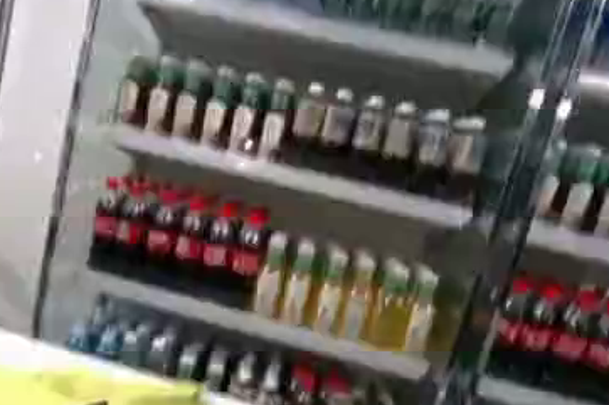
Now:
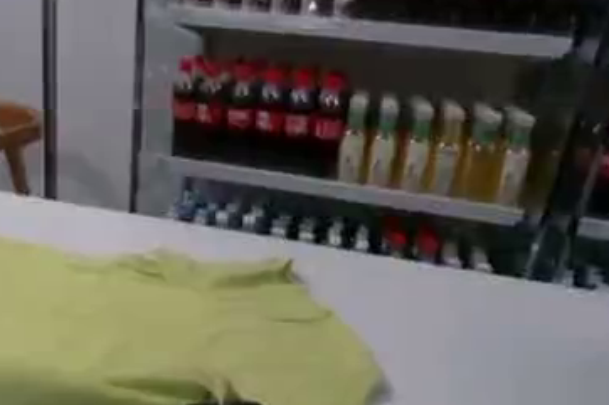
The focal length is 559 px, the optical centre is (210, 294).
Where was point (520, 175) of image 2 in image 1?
[425, 331]
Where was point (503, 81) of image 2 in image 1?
[410, 239]
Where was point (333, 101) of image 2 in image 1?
[253, 238]
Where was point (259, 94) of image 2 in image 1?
[182, 222]
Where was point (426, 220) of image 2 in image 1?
[336, 365]
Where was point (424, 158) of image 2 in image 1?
[336, 303]
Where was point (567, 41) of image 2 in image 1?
[466, 212]
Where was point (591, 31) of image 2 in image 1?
[486, 206]
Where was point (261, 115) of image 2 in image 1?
[181, 241]
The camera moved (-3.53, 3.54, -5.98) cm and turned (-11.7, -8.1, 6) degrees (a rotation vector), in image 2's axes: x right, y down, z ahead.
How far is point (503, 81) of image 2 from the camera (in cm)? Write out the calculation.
Match in image 1: (410, 239)
Lens distortion: small
Corrected for the turn = (410, 239) rotated by (11.7, 8.1, -6) degrees = (503, 84)
Disparity in y = 84 - 81 = 3 px, too small to triangulate
Depth ~ 148.4 cm
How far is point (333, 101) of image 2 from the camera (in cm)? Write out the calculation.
Match in image 1: (253, 238)
Lens distortion: small
Corrected for the turn = (253, 238) rotated by (11.7, 8.1, -6) degrees = (325, 107)
Disparity in x = 325 - 333 = -8 px, too small to triangulate
Depth ~ 131.3 cm
